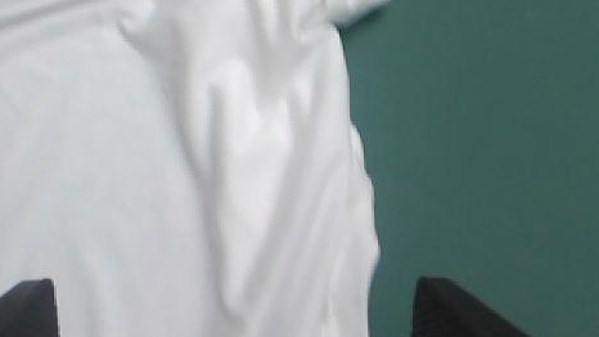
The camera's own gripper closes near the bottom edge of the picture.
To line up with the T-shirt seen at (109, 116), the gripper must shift left.
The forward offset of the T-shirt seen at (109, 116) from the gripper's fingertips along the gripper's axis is 289 millimeters.
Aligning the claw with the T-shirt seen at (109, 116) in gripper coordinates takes 76 millimeters to the left and 47 millimeters down.
